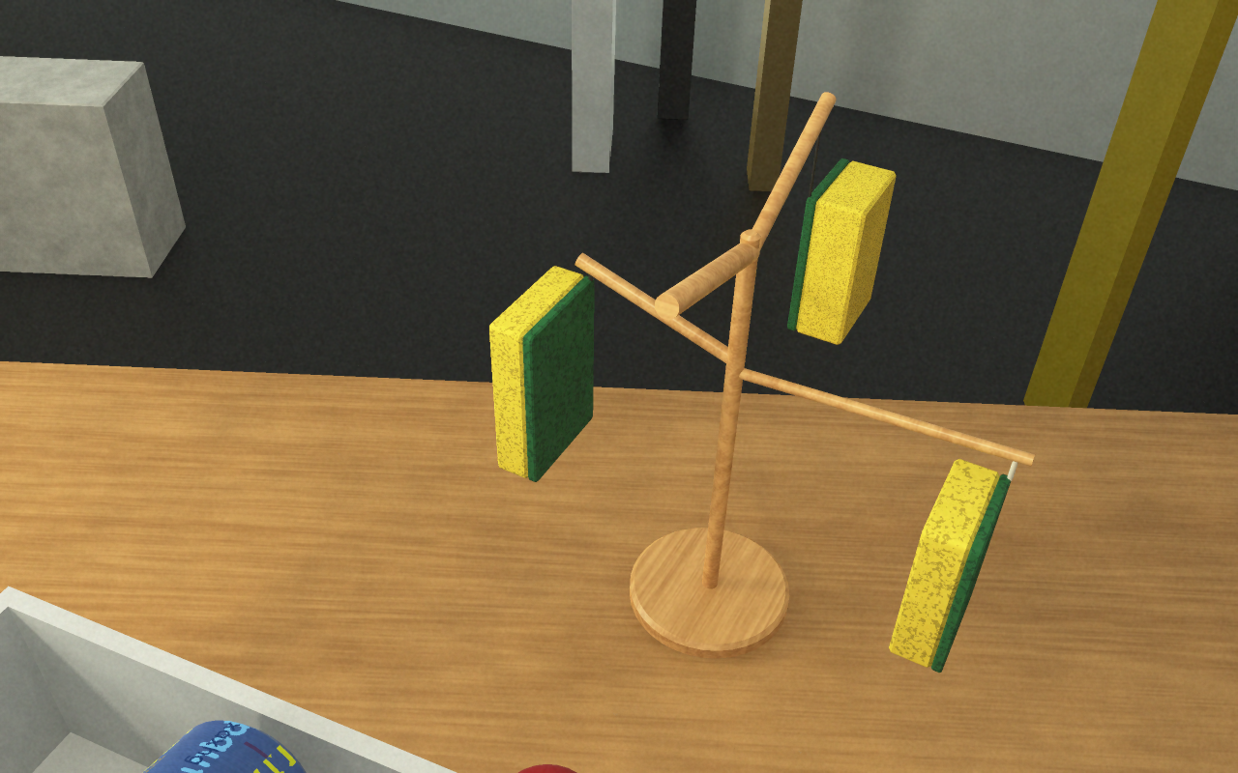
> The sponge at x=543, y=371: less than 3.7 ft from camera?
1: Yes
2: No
1
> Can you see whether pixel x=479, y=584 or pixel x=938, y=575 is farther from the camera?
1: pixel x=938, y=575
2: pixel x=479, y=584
2
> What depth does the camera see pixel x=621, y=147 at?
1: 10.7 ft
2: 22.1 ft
1
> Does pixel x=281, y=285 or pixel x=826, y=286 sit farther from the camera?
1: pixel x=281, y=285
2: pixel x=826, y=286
1
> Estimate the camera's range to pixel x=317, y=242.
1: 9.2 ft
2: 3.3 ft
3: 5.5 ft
1
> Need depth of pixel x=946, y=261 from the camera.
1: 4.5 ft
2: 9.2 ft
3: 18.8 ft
2
